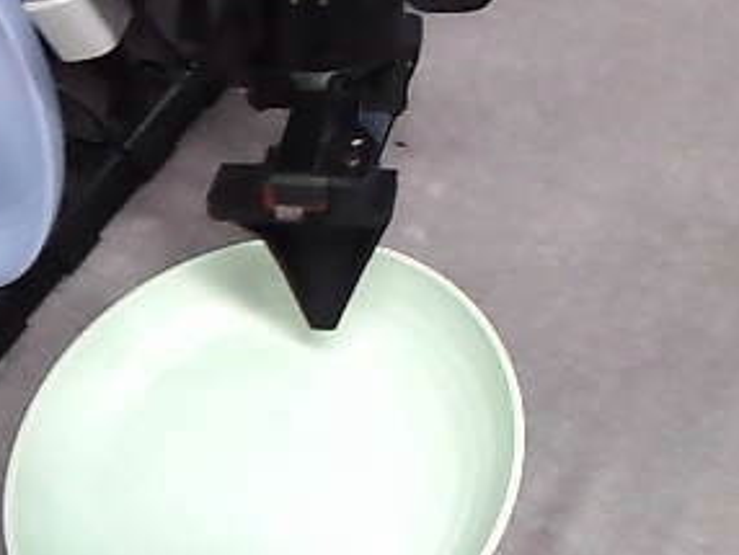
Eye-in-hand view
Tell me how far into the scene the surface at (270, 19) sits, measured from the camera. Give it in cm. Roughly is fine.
roughly 41 cm
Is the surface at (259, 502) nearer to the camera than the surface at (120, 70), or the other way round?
the surface at (259, 502)
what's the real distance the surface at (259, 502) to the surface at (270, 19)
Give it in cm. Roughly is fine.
roughly 18 cm
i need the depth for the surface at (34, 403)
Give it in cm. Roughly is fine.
roughly 47 cm
